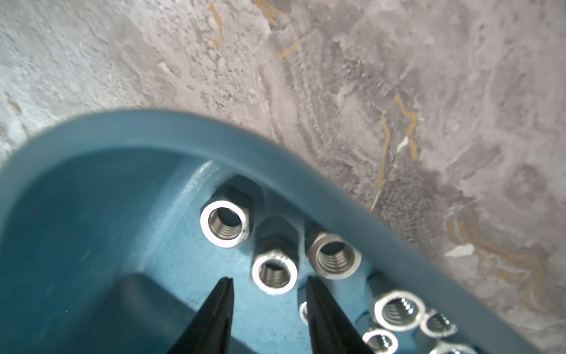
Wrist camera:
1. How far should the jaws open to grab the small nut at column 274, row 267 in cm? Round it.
It measures about 2 cm.
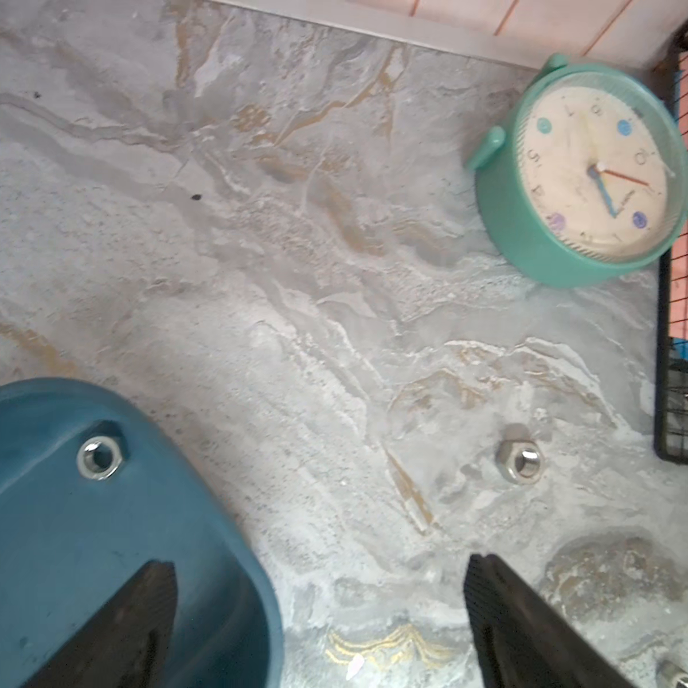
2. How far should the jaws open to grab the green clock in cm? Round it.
It measures about 12 cm.
